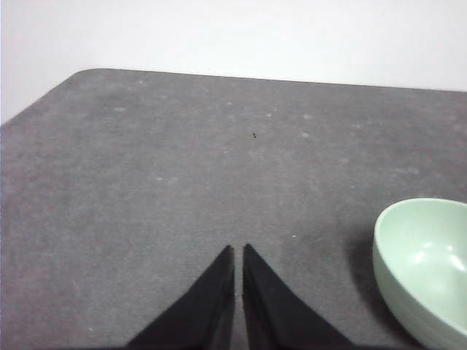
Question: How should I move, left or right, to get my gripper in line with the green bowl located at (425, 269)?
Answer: right

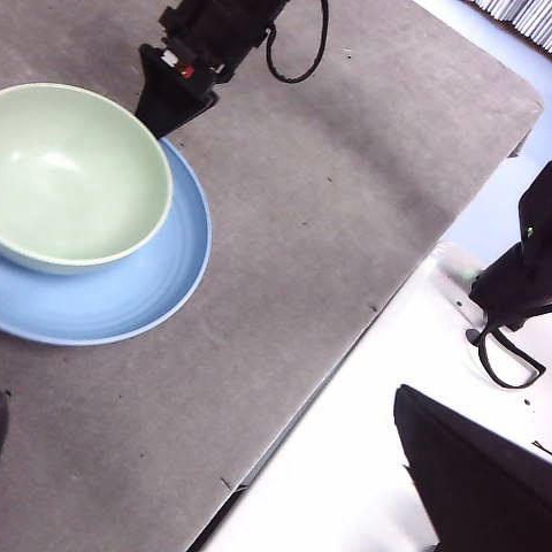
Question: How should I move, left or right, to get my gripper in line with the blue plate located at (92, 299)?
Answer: left

